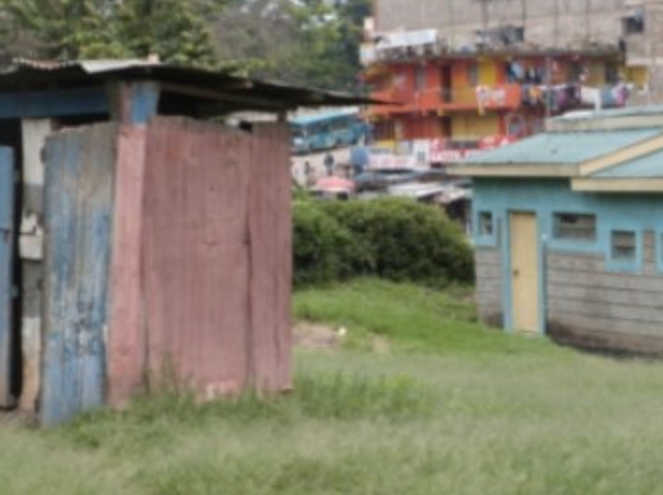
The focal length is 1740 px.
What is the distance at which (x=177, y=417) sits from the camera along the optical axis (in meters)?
11.6

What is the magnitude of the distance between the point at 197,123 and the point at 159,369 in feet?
5.61

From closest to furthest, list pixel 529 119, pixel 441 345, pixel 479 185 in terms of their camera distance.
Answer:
pixel 441 345 < pixel 479 185 < pixel 529 119

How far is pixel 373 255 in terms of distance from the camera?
30916 mm

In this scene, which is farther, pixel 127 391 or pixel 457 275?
pixel 457 275

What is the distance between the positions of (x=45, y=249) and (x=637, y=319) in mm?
13592

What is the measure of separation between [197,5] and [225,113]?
900 inches

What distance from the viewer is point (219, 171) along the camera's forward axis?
40.1 feet

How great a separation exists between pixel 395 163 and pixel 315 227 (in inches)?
1316

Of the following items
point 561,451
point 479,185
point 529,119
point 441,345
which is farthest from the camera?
point 529,119

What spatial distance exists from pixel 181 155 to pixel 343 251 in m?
18.3

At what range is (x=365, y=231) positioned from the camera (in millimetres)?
30893

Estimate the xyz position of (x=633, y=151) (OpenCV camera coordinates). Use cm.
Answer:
(441, -141, 2519)

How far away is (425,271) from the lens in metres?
31.8

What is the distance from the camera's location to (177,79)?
11.7 meters

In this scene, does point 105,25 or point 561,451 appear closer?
point 561,451

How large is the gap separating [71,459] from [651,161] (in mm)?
15594

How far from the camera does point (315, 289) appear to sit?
1149 inches

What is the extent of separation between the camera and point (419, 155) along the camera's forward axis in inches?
2497

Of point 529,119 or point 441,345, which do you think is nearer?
point 441,345

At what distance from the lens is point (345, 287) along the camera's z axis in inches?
1162

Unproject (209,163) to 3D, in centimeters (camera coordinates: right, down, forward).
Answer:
(-84, -58, 1214)

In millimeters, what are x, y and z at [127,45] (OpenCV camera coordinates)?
(-3896, -3864, 33672)
